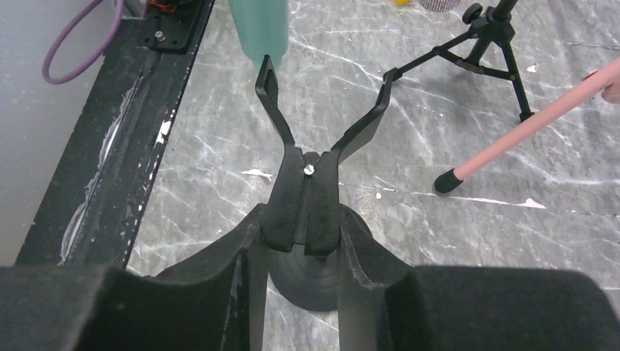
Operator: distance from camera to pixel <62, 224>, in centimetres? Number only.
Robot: 34.5
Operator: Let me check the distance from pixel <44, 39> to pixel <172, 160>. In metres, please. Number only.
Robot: 0.282
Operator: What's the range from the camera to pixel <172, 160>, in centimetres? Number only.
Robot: 37.1
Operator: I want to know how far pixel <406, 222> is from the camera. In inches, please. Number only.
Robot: 13.2
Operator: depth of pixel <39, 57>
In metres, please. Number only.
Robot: 0.430
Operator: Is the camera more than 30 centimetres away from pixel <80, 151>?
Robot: yes
